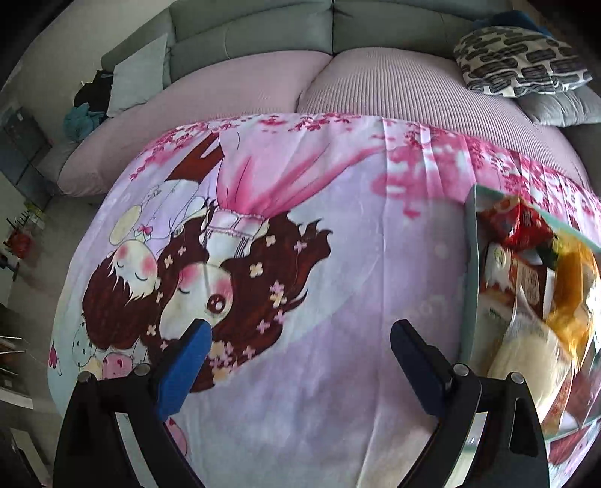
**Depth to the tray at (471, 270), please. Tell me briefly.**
Somewhere near 0.151 metres.

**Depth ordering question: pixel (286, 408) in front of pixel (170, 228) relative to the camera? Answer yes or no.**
Yes

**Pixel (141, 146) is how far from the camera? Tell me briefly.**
0.465 metres or so.

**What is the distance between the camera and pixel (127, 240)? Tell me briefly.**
Roughly 0.235 metres.

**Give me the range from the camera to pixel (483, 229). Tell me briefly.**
About 0.161 metres.

